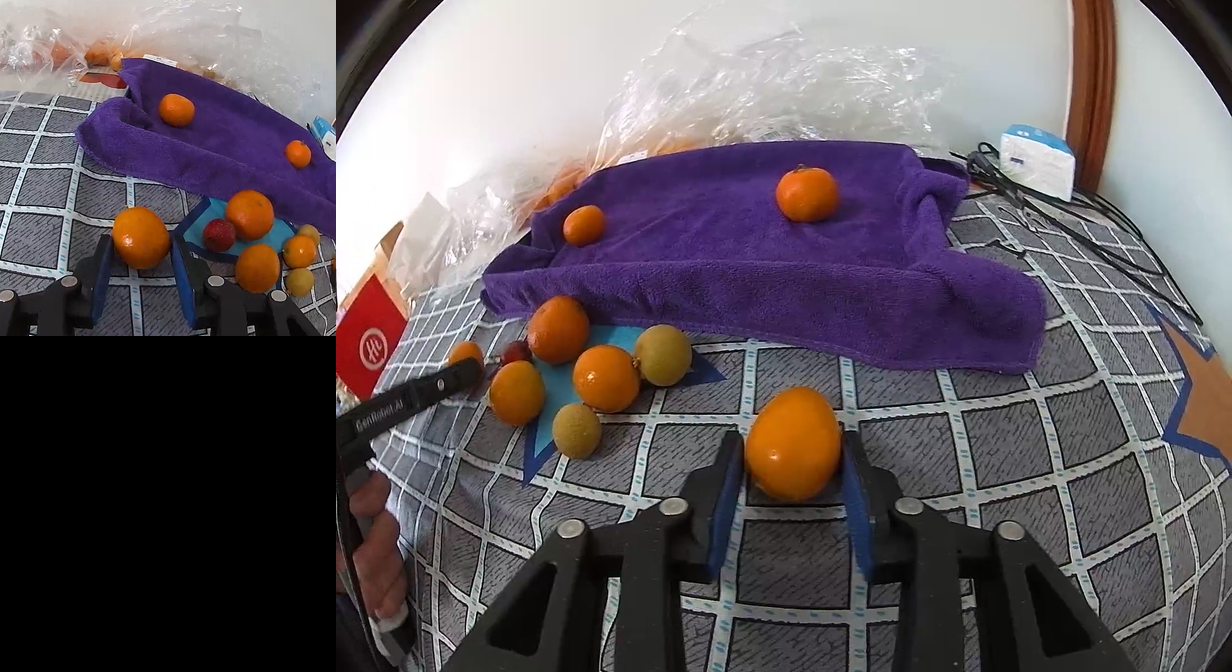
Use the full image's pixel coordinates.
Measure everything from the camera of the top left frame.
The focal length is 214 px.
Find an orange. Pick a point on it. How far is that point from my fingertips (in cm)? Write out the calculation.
Where the fingertips would meet: pixel (141, 242), depth: about 13.1 cm
Orange: pixel (141, 242), depth: about 10.4 cm
Ahead = object depth - fingertip depth = 10.4 - 13.1 = -2.7 cm
Right of the fingertips: about 0.0 cm
Down from the fingertips: about -0.7 cm
Total distance = sqrt(ahead^2 + right^2 + down^2) = sqrt((-2.7)^2 + 0.0^2 + (-0.7)^2) = 2.8 cm
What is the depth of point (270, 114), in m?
0.296
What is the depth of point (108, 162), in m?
0.160
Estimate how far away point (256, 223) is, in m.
0.137
